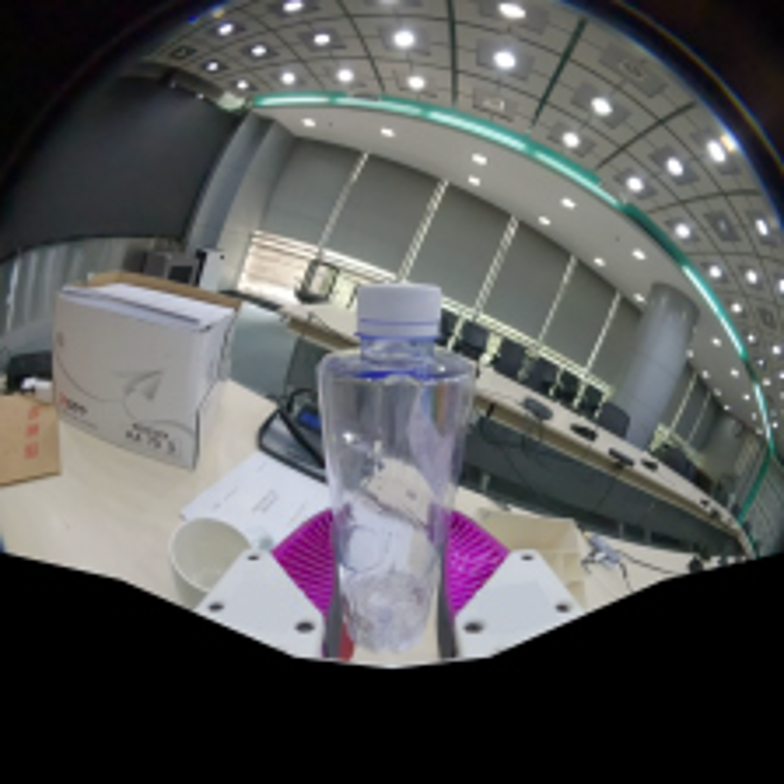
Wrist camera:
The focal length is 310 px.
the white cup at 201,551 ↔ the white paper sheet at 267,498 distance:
184mm
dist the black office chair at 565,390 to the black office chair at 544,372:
620mm
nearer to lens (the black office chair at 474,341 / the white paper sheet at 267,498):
the white paper sheet
